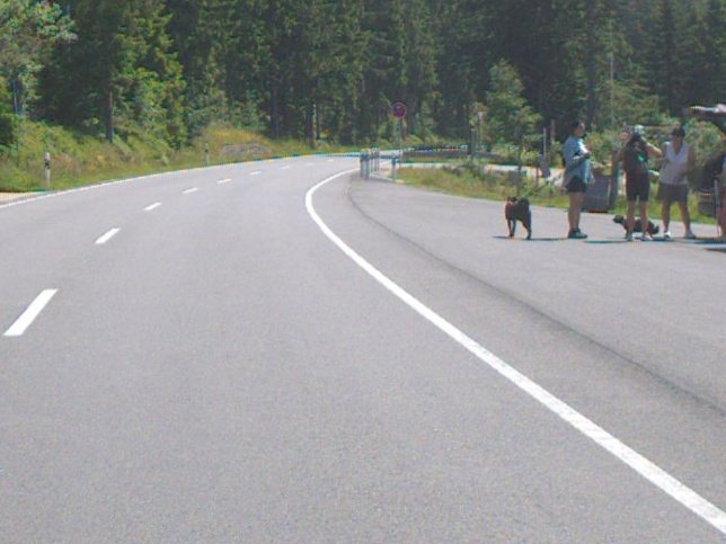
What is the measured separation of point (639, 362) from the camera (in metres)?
12.5

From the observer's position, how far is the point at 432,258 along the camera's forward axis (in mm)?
22413

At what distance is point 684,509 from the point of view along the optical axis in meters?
7.73

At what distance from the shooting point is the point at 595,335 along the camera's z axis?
14121 millimetres

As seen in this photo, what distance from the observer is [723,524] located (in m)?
7.46

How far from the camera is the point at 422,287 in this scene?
18193mm
